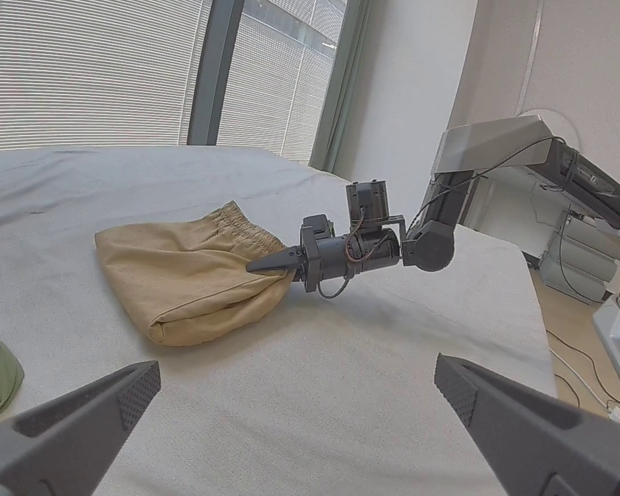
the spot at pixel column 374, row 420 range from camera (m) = 0.3
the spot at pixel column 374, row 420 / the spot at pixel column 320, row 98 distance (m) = 2.2
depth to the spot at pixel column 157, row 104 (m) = 1.2
